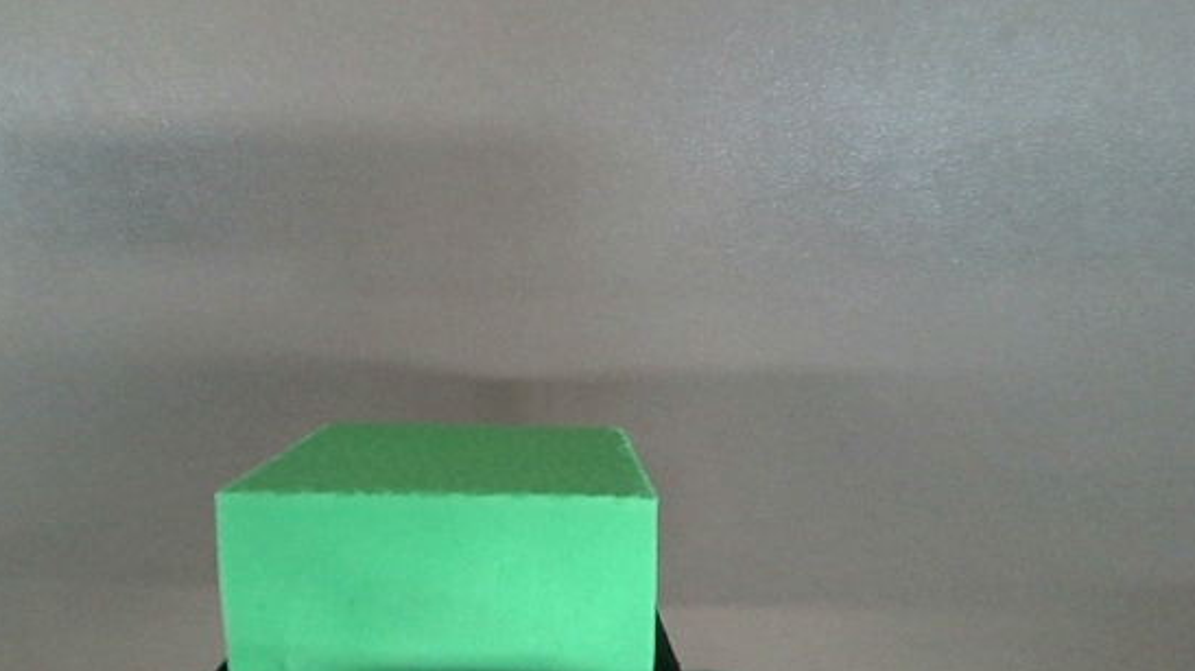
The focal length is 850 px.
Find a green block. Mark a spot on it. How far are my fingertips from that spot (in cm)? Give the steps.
Where the fingertips would meet: pixel (460, 623), depth ≈ 16.4 cm
Green block: pixel (440, 586), depth ≈ 11.1 cm
Forward = object depth − fingertip depth = 11.1 − 16.4 = -5.3 cm
Right of the fingertips ≈ 0.1 cm
Down from the fingertips ≈ -2.4 cm
Total distance = √(forward² + right² + down²) = √((-5.3)² + 0.1² + (-2.4)²) = 5.8 cm
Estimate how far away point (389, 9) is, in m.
0.202
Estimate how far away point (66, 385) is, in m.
0.225
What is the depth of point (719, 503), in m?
0.220
